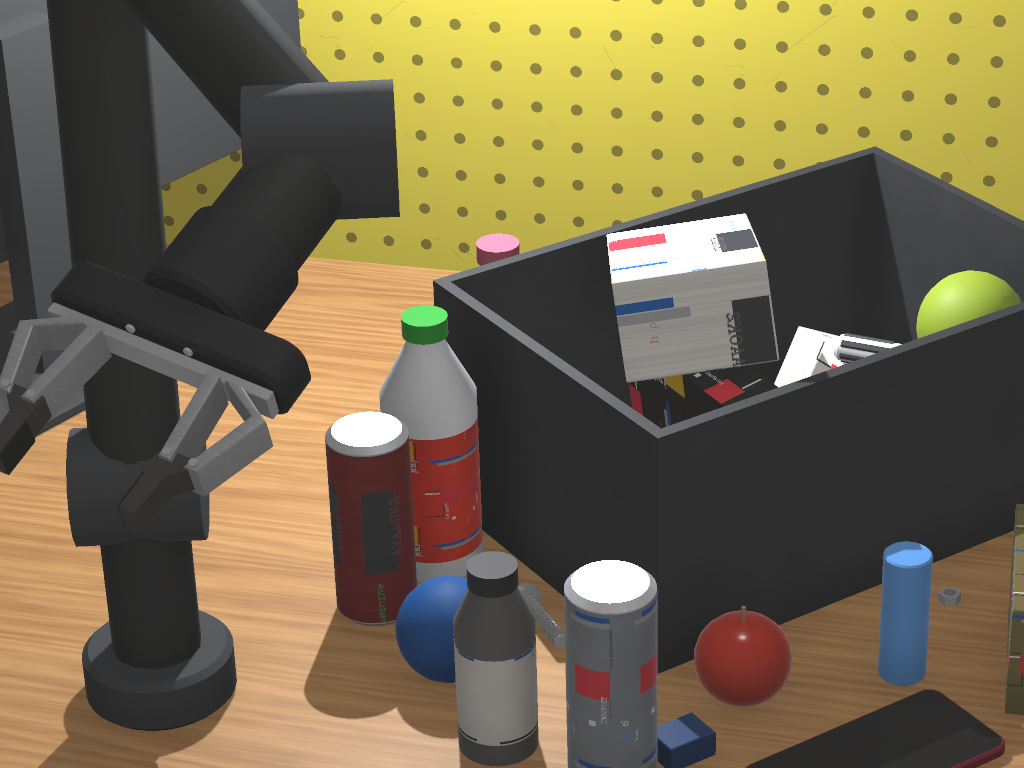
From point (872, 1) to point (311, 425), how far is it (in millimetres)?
554

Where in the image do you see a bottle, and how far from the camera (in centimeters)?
(438, 443), 168.5 centimeters

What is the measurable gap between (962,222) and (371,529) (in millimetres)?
497

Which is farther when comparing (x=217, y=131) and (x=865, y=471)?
(x=217, y=131)

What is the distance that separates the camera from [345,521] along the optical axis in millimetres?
1654

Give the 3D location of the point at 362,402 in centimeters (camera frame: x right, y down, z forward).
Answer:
(-11.2, 1.4, 195.4)

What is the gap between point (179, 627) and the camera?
1589 mm

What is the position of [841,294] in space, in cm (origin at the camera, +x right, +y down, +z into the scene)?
(24.6, -6.7, 195.4)

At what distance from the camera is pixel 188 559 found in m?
1.58

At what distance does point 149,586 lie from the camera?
5.138ft

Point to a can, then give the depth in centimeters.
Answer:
(611, 666), 148.1 centimeters

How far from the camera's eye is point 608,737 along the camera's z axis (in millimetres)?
1505

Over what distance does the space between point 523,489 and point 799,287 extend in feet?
1.06

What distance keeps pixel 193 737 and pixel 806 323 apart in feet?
1.98

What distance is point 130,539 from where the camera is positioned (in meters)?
1.55

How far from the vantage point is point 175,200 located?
2295mm

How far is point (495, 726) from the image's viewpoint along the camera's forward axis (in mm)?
1543

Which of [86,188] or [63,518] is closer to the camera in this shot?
[86,188]

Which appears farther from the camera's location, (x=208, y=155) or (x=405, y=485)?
(x=208, y=155)
